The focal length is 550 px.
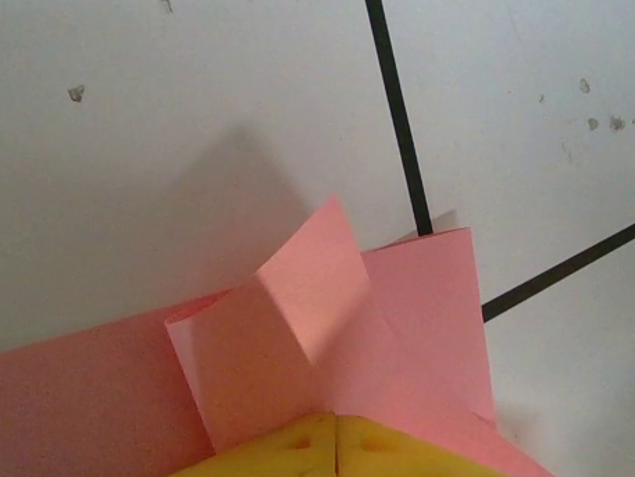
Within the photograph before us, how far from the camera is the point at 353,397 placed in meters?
0.092

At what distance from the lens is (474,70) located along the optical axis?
0.116m

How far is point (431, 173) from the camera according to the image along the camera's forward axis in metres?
0.109

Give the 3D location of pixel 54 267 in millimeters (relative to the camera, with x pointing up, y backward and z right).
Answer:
(-4, -73, -35)

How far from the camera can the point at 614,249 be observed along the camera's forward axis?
0.144 metres

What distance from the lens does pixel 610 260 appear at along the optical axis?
143mm

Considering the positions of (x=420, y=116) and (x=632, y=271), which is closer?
(x=420, y=116)

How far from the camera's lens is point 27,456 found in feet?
0.233

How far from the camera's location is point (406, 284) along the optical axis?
10.1 cm

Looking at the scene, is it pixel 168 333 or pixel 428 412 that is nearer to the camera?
pixel 168 333

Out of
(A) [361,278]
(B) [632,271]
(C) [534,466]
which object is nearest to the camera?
(A) [361,278]

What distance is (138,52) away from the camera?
0.259 feet

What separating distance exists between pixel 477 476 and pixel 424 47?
0.078 m

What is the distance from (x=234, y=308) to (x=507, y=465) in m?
0.070

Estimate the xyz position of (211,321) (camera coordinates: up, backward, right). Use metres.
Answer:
(-0.012, -0.081, -0.015)

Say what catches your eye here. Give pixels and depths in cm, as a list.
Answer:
- paper [298,326]: 8.6 cm

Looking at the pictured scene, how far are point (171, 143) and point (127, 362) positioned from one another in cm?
3.2

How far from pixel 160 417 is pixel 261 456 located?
0.017 m
